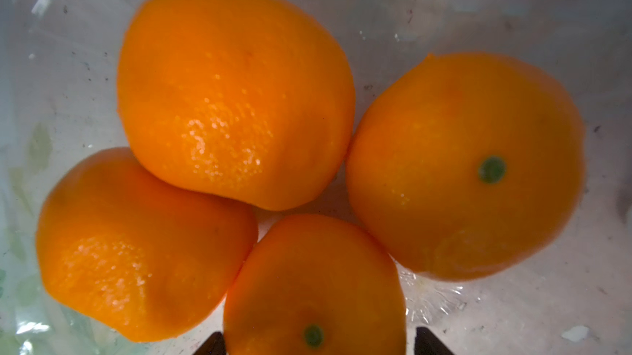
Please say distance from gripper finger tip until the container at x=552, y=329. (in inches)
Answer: 5.4 inches
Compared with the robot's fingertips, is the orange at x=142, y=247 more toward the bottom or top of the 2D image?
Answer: top
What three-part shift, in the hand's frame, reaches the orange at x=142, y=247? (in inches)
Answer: left: 2.1 inches; up: 1.6 inches; back: 0.1 inches
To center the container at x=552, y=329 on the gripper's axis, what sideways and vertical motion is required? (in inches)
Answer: right: 5.1 inches; down: 1.3 inches
